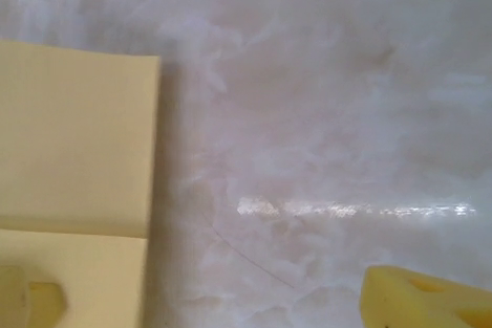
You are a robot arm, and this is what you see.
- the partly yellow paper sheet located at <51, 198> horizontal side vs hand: left
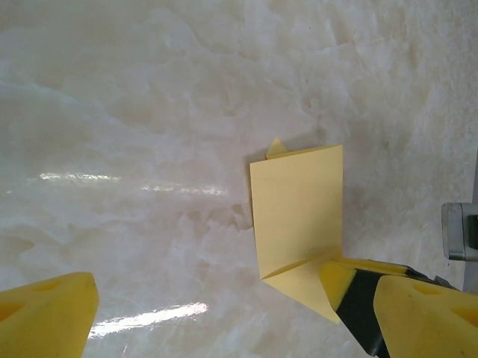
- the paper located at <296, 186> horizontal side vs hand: right
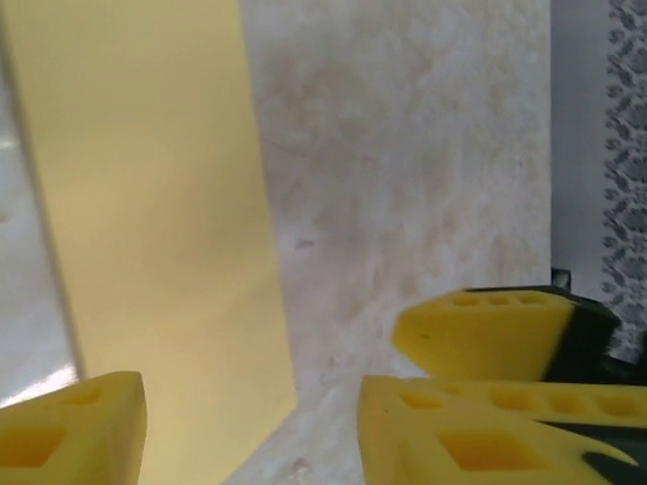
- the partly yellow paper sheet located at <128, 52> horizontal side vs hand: left
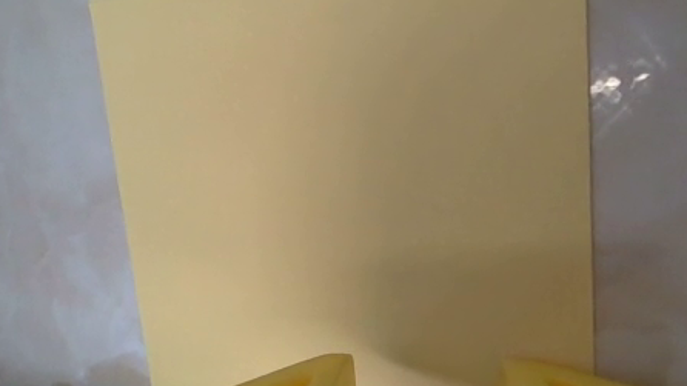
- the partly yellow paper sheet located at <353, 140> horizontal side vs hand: left
